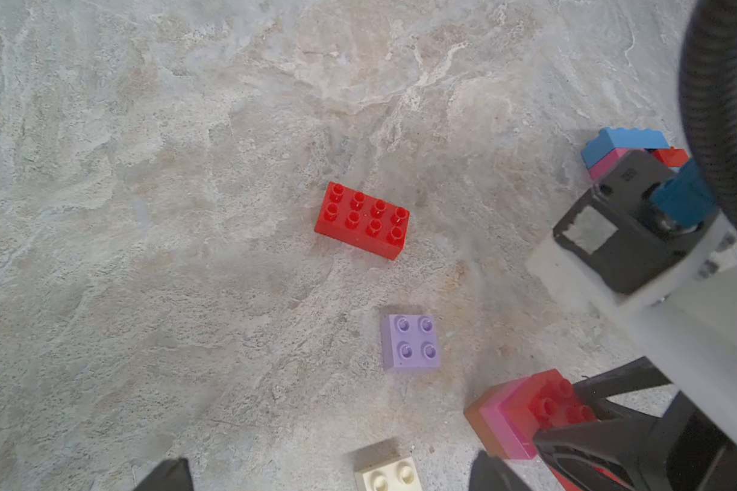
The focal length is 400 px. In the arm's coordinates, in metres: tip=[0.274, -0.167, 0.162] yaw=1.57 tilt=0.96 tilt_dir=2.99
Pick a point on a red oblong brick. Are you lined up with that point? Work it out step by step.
Red oblong brick: at (362, 220)
Going straight down, the gripper lands at: (275, 468)
Offset right in the image ≈ 0.048 m
Offset up in the image ≈ 0.141 m
Image right, in the arm's axes = (cos(yaw), sin(yaw)) = (cos(1.57), sin(1.57)) = (0.001, 1.000)
Image up, in the arm's axes = (-sin(yaw), cos(yaw)) = (-1.000, 0.001)
Move = offset right * image right + offset up * image up = 0.048 * (0.001, 1.000) + 0.141 * (-1.000, 0.001) = (-0.141, 0.048) m
Goal = tip + move = (0.274, -0.167) + (-0.141, 0.048) = (0.133, -0.119) m
Length of the move = sqrt((-0.141)^2 + 0.048^2) = 0.149 m
Lined up (within 0.02 m)? 0.149 >= 0.02, so no
